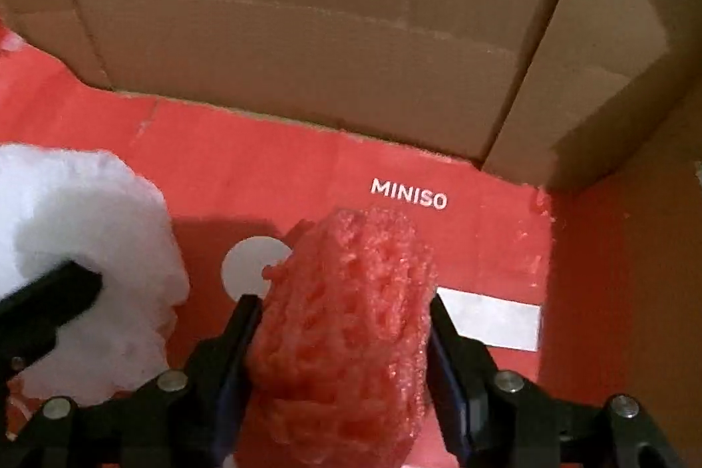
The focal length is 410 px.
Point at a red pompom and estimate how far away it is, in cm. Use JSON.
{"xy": [339, 347], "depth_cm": 8.4}
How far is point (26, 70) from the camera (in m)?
0.178
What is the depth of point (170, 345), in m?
0.142
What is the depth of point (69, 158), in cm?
11.0
